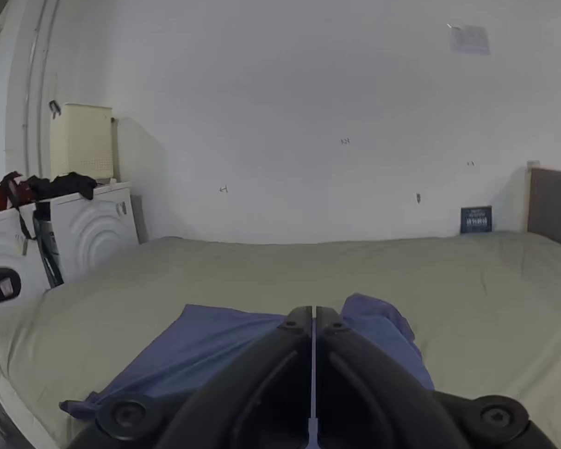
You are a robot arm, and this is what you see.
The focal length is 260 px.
* **nearest pick (the point at (444, 193), the point at (242, 358)):** the point at (242, 358)
* **range to the point at (327, 242):** 1.177 m
* **the point at (113, 139)/the point at (539, 295) closer to camera:** the point at (539, 295)
* **the point at (175, 235) depth:** 1.536 m
* **sensor-to-point at (160, 246) distance:** 1.312 m
* **distance between the point at (113, 139) and the point at (175, 235):** 0.806 m
